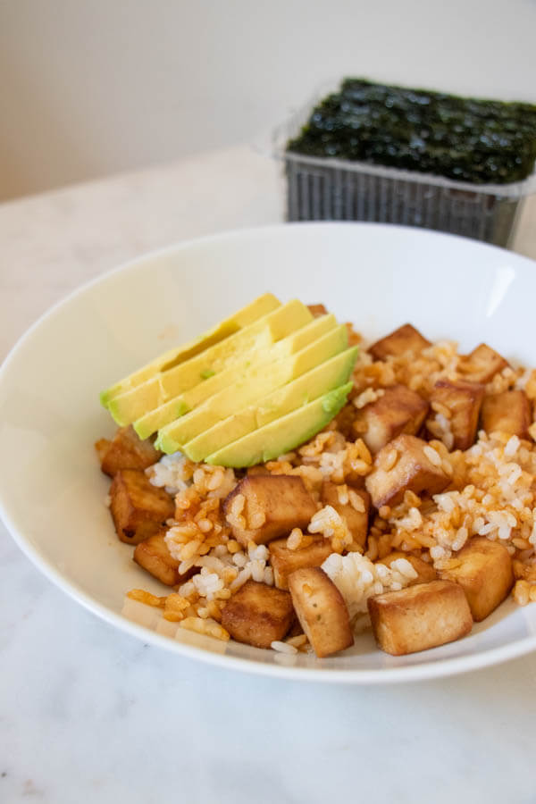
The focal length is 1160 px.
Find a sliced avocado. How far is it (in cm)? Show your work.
Position in the image: (208, 362)
Endpoints: (112, 414), (306, 308)
Apparent size = √((306 - 112)² + (414 - 308)²) = 221 px
Physical size ≈ 7.5 cm
Distance from the camera = focal length × physical size / apparent size = 1160 × 7.5 / 221 = 39.4 cm
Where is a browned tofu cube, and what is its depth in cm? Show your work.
Position in the image: (420, 617)
Endpoints: (372, 626), (468, 607)
Apparent size = √((468 - 372)² + (626 - 607)²) = 98 px
Physical size ≈ 2.7 cm
Distance from the camera = focal length × physical size / apparent size = 1160 × 2.7 / 98 = 32.0 cm
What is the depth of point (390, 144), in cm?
49.0
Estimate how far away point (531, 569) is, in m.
0.343
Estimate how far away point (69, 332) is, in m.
0.404
